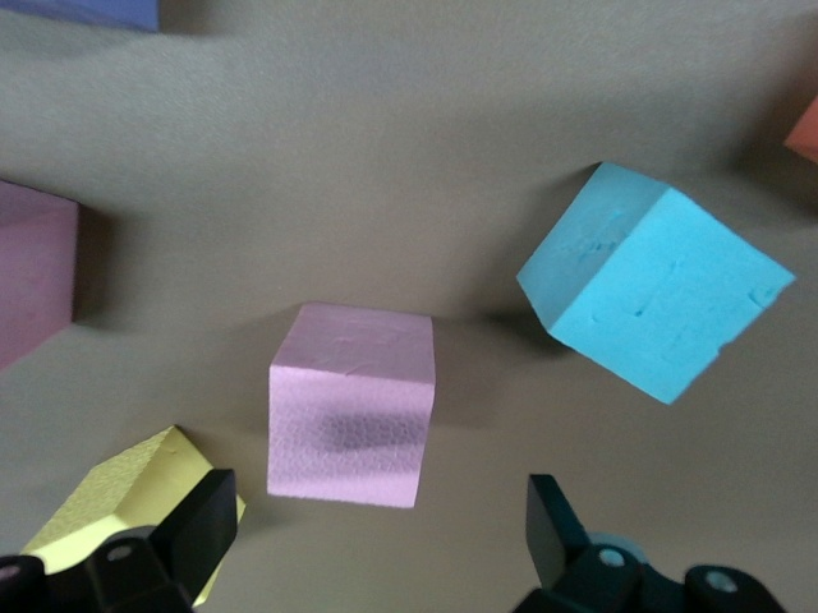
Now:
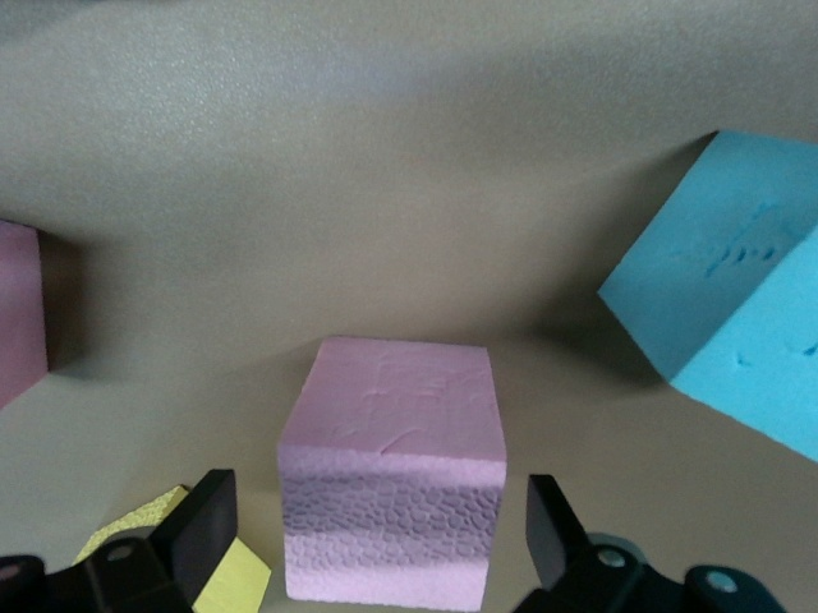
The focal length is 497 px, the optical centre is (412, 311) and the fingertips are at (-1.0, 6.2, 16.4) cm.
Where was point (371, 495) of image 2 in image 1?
[336, 408]
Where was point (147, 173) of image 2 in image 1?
[173, 164]
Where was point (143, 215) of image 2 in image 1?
[167, 196]
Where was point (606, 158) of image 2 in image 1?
[522, 176]
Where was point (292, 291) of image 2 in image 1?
[281, 264]
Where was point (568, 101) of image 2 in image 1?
[495, 133]
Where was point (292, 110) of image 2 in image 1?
[291, 125]
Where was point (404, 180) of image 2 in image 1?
[373, 183]
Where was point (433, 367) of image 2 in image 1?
[388, 326]
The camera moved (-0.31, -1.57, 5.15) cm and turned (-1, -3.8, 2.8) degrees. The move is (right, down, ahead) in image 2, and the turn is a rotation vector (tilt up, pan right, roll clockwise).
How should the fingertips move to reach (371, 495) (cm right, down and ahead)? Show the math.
Same point in image 1: (336, 408)
Lens distortion: small
Corrected for the turn = (336, 408) rotated by (1, 3.8, -2.8) degrees = (374, 401)
Shift in y = 401 - 495 = -94 px
Pixels from centre = 401 - 311 = 90 px
Depth = (focal length * move down - pixels from centre * move ahead) / shift = (497 * (-1.57) - 90 * 5.15) / (-94) = (-780.29 - 463.5) / (-94) = -1243.79 / (-94) = 13.2 cm
Right of the camera = (x - centre x) * depth / focal length = (371 - 412) * 13.2 / 497 = -1.1 cm
Down from the camera = (y - centre y) * depth / focal length = (495 - 311) * 13.2 / 497 = 4.9 cm
From the fingertips = (right, down, depth) - fingertips = (-1.1, 4.9, 13.2) - (-1.0, 6.2, 16.4) = (-0.1, -1.3, -3.2) cm
Between the fingers? maybe
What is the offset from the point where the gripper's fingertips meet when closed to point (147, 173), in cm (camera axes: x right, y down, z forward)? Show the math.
Same point in image 1: (173, 164)
Lens distortion: small
Corrected for the turn = (173, 164) rotated by (1, 3.8, -2.8) degrees = (204, 170)
Shift in x = 204 - 147 = 57 px
Pixels from centre = 204 - 412 = -208 px
Depth = (focal length * move right - pixels from centre * move ahead) / shift = (497 * (-0.31) - (-208) * 5.15) / 57 = (-154.07 - (-1071.2)) / 57 = 917.13 / 57 = 16.1 cm
Right of the camera ≈ -8.7 cm
Down from the camera ≈ -4.6 cm
From the fingertips = (right, down, depth) - fingertips = (-8.7, -4.6, 16.1) - (-1.0, 6.2, 16.4) = (-7.7, -10.8, -0.3) cm
Between the fingers? no
